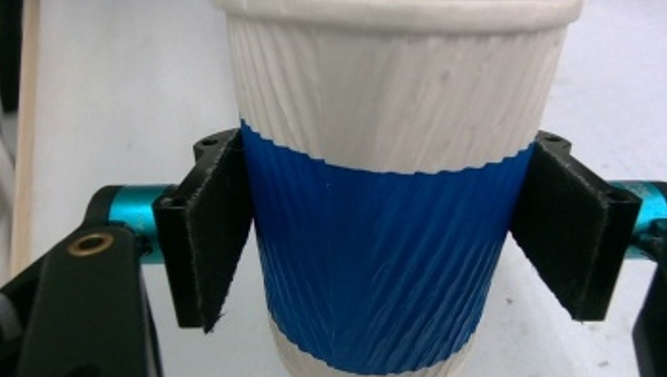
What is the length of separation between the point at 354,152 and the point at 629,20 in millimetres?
324

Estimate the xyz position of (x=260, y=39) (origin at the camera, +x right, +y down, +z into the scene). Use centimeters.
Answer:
(-1.2, -2.4, 6.6)

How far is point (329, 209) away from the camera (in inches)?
2.92

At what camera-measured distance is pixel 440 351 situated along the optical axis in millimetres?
92

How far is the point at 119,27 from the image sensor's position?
0.257m

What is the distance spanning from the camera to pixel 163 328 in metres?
0.174

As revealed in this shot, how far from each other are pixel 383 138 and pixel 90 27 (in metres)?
0.263

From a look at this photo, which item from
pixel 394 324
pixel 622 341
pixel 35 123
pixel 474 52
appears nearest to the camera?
pixel 474 52

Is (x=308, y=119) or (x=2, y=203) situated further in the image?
(x=2, y=203)

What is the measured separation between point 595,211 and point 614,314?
0.150m

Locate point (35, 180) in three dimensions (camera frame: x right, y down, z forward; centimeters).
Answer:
(-14.5, -0.4, 20.4)

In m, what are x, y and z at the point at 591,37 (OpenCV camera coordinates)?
(0.177, -0.104, 0.276)

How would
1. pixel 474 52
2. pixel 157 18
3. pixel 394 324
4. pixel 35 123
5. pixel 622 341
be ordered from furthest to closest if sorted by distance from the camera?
pixel 157 18 → pixel 35 123 → pixel 622 341 → pixel 394 324 → pixel 474 52

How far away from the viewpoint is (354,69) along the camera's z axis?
6.1cm

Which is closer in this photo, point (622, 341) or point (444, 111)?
point (444, 111)

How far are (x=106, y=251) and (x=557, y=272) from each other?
0.083 metres

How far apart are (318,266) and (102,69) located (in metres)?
0.222

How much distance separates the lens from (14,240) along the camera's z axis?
0.622 feet

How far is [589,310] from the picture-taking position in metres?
0.077

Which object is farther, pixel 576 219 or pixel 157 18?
pixel 157 18

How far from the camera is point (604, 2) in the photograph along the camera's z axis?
0.296 meters

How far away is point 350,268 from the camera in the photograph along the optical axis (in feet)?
0.258

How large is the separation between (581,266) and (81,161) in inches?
8.70
